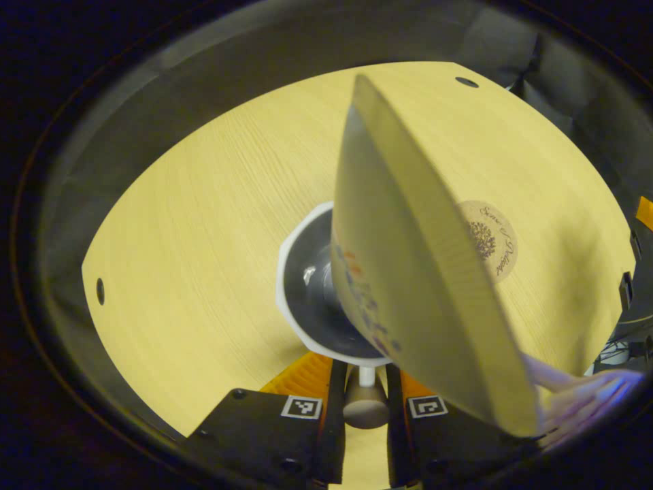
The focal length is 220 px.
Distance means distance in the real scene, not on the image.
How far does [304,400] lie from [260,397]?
1.9 cm

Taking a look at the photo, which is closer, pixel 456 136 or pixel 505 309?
pixel 505 309

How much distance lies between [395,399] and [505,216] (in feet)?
0.732

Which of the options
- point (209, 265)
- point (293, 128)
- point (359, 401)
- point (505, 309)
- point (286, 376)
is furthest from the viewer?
point (293, 128)

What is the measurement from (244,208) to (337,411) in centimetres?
22.0

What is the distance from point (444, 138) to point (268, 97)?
12.60 inches

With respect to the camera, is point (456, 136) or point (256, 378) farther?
point (456, 136)

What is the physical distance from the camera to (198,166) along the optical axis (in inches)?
10.67

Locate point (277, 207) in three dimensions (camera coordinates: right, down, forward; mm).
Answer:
(-51, -43, 217)

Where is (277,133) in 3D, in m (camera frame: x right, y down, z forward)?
(-0.075, -0.171, 0.259)

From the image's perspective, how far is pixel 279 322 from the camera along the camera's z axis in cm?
17.5

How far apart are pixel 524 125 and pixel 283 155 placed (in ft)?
1.438

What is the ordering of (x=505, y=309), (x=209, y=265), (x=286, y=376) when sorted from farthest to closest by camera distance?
(x=209, y=265), (x=505, y=309), (x=286, y=376)

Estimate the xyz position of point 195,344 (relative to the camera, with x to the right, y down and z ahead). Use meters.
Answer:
(-0.146, 0.115, 0.179)

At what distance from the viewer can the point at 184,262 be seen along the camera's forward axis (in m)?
0.214

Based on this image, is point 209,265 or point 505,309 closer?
point 505,309

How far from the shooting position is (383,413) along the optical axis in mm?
59

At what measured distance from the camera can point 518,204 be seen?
17.6 centimetres

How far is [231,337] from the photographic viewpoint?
0.177 metres

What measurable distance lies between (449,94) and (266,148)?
33.6cm

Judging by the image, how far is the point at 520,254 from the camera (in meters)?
0.157

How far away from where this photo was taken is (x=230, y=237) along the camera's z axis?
0.213m

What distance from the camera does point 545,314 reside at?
13.2 centimetres
